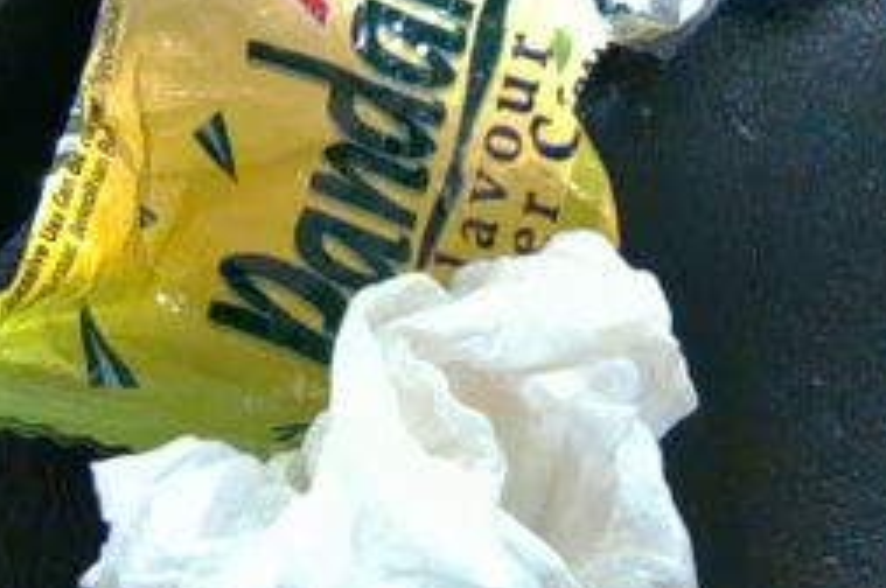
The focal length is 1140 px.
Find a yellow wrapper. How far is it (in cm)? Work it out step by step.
Location: (320, 145)
Edges: (91, 57), (612, 233)
Apparent size = sqrt((612 - 91)**2 + (233 - 57)**2) = 550 px
Physical size ~ 4.3 cm
Distance = focal length * physical size / apparent size = 1140 * 4.3 / 550 = 8.9 cm
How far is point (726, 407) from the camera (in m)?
0.12
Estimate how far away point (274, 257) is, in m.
0.09
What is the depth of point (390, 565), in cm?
6.7
